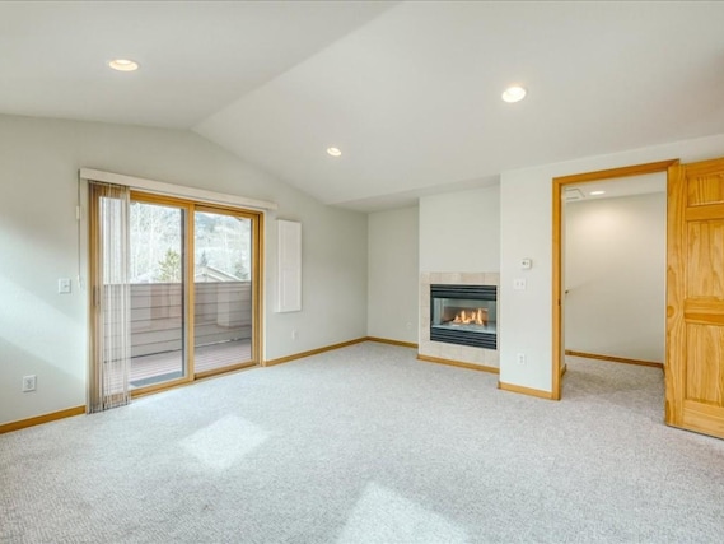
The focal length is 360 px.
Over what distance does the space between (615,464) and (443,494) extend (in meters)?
1.25

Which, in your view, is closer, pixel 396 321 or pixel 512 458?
pixel 512 458

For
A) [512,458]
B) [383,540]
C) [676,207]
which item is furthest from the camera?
[676,207]

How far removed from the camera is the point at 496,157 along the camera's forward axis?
142 inches

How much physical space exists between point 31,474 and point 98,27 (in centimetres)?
267

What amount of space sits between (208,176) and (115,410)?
260 centimetres

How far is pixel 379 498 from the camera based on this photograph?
6.43 ft

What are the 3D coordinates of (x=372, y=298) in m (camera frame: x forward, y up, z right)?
(6.41, -0.48, 0.18)

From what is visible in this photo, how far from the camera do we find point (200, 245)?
13.7 ft

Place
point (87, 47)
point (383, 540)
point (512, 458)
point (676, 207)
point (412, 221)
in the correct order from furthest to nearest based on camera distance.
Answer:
point (412, 221) → point (676, 207) → point (512, 458) → point (87, 47) → point (383, 540)

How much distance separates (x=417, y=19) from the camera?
2.21m

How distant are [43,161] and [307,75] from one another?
2.35 meters

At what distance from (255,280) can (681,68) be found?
4.49 meters

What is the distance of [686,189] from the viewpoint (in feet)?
9.40

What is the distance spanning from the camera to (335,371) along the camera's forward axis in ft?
14.7

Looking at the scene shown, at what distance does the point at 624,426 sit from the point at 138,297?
4.63m

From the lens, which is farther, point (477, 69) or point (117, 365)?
point (117, 365)

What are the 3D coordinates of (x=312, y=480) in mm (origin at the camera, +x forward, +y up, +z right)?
(2136, -1256, -299)

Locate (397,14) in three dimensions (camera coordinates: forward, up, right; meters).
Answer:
(2.20, 1.59, 0.22)

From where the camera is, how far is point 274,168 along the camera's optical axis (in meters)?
4.68

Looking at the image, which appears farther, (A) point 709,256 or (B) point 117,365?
(B) point 117,365

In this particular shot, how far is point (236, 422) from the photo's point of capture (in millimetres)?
2971

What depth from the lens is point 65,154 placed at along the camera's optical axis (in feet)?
10.2
